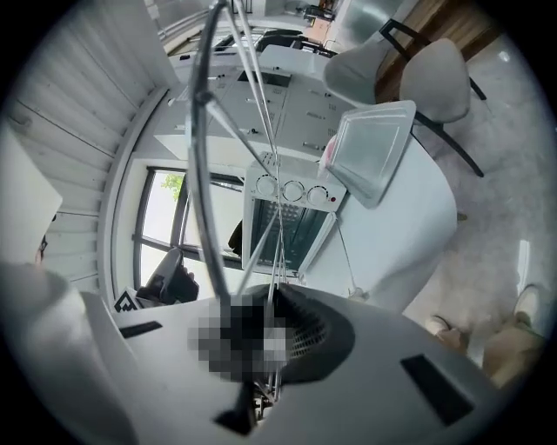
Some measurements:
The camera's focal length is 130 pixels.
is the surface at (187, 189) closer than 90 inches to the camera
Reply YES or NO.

YES

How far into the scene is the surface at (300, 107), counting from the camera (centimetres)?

Approximately 76 centimetres

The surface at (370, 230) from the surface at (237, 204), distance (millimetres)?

Approximately 1570 millimetres

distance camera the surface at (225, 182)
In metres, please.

Approximately 1.36 metres

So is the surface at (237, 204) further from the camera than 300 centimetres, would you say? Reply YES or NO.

NO

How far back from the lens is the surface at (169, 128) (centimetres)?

Approximately 65 centimetres

